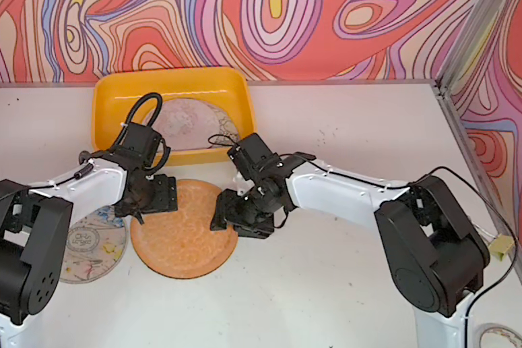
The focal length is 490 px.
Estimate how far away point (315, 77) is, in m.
1.259
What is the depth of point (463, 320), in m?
0.572
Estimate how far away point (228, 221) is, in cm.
85.7
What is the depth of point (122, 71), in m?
1.231
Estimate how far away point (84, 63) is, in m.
1.217
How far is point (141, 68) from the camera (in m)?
1.231
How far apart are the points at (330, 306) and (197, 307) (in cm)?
24.0
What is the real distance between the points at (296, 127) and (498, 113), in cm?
43.3
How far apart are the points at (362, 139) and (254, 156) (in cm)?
42.4
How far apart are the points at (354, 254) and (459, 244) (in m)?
0.415
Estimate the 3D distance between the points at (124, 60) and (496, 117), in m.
0.854
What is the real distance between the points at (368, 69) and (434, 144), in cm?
25.0
